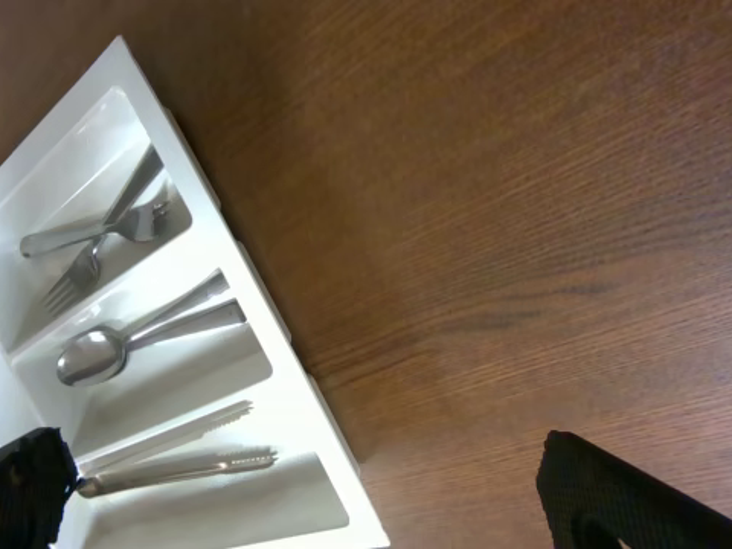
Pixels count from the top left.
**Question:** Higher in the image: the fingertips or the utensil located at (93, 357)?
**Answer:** In the image, the utensil located at (93, 357) appears higher than the fingertips.

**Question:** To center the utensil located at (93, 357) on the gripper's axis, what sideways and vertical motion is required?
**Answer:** Go 169 millimetres left and 157 millimetres down.

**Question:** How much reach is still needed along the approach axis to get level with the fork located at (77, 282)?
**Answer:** Still 295 millimetres.

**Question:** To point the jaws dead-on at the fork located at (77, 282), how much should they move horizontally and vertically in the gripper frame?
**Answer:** You'd move 187 millimetres left and 106 millimetres down.

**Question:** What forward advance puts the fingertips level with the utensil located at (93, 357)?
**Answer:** About 261 millimetres along the axis.

